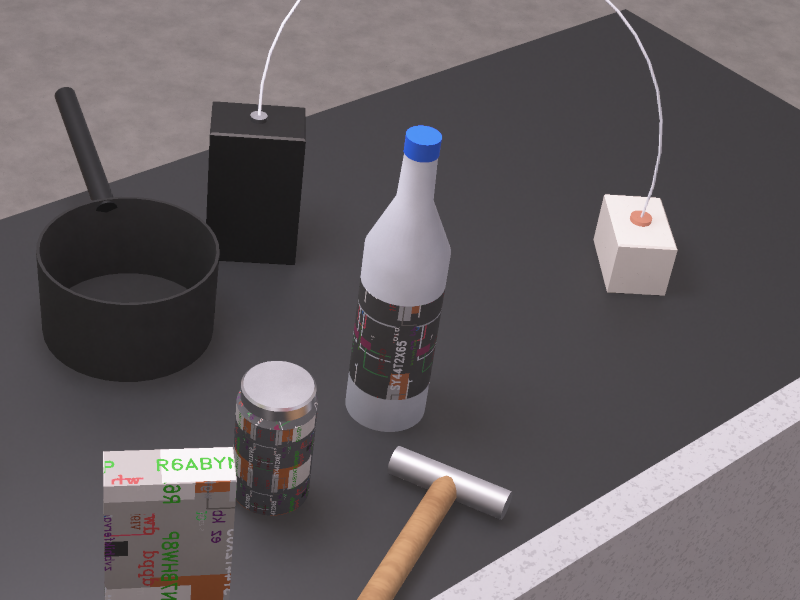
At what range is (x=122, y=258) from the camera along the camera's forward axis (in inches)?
59.85

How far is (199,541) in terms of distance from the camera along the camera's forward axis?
1124mm

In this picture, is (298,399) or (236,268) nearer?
(298,399)

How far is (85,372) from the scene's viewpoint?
1410mm

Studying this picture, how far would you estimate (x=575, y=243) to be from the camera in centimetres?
167.1

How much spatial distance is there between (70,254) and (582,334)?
0.52 m

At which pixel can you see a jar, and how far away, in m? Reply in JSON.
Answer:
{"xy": [274, 437], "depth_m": 1.234}

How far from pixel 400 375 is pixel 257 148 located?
0.29m

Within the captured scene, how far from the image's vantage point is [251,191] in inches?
59.76

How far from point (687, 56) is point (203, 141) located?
1255 mm

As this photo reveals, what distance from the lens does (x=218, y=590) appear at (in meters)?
1.16

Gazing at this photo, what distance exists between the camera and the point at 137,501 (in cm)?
108.7

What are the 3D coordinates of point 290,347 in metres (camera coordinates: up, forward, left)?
(-0.047, 1.476, 0.107)

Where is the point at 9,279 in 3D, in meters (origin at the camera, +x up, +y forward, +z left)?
(0.021, 1.510, 0.392)

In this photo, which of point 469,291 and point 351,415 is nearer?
point 351,415

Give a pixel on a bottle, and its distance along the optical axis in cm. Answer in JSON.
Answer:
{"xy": [400, 297], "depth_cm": 129.9}

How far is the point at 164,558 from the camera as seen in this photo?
1129 millimetres

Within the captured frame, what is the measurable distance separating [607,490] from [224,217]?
479 millimetres

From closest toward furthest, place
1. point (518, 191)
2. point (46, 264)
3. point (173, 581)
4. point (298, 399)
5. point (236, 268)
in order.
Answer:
point (173, 581) → point (298, 399) → point (46, 264) → point (236, 268) → point (518, 191)
